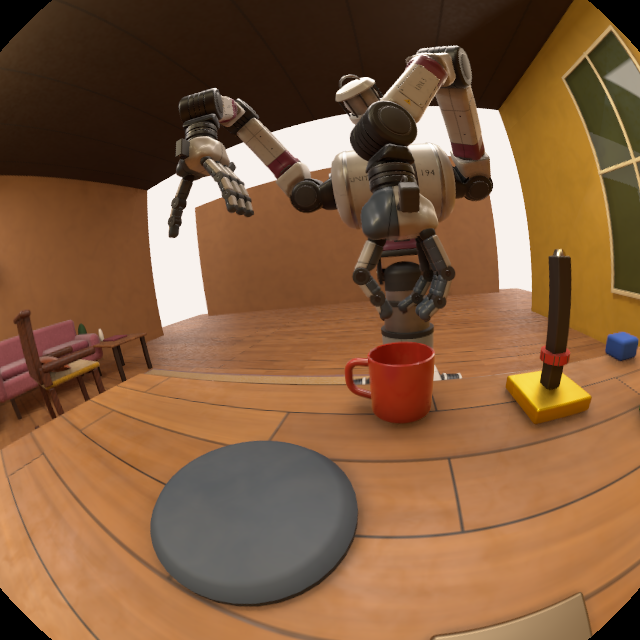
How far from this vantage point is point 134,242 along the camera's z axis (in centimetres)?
459.1

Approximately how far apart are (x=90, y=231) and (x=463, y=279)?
8.81 meters

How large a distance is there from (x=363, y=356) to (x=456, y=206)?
5292 millimetres

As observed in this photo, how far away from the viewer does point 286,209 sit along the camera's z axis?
655.3 cm

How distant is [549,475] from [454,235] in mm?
6784

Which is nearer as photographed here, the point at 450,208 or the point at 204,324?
the point at 450,208

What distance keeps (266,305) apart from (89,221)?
5343mm

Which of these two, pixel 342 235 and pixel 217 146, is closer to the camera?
pixel 217 146

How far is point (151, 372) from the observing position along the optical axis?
8.981 ft

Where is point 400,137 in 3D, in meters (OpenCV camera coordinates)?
(0.094, -0.214, 0.230)

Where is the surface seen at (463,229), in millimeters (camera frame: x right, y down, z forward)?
(3719, -2346, 5501)

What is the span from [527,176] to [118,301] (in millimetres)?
8141

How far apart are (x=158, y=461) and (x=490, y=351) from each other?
279.0cm

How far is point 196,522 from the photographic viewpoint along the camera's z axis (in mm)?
135

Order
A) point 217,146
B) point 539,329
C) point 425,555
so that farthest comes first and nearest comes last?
point 539,329 → point 217,146 → point 425,555

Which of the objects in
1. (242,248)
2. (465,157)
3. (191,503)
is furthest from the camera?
(242,248)

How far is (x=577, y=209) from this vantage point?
5.619ft

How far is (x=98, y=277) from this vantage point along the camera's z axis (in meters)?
3.69

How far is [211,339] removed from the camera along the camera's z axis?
4.42 meters

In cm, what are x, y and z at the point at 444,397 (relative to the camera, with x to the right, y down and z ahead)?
(17.6, 10.9, 31.4)

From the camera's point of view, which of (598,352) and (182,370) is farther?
(182,370)

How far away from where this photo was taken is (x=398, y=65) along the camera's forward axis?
6.670 feet

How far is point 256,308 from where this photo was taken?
745.9 cm
